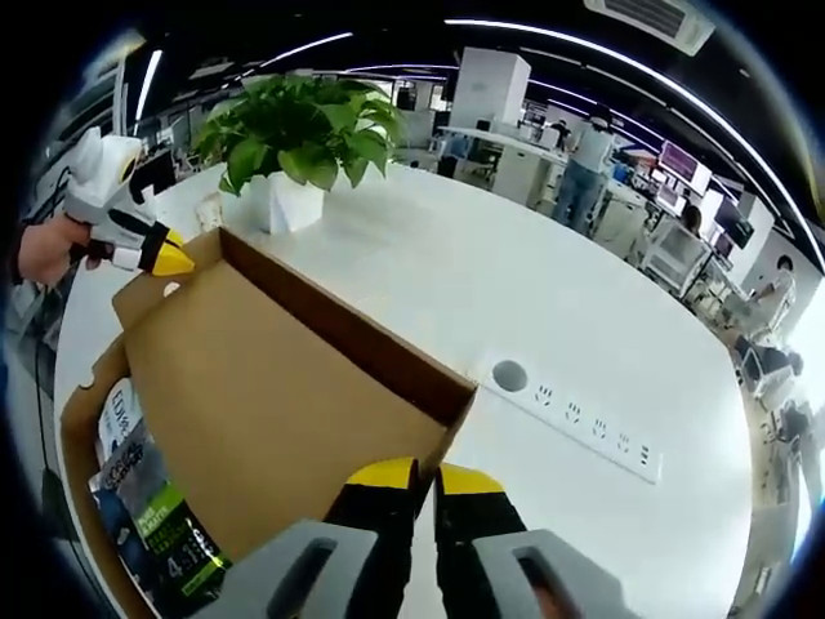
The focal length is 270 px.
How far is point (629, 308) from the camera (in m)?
0.436
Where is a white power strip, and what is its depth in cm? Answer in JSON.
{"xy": [588, 432], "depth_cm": 25.0}
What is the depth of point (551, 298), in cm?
40.2
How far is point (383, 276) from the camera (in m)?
0.375
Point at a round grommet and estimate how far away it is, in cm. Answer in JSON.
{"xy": [511, 377], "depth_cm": 29.0}
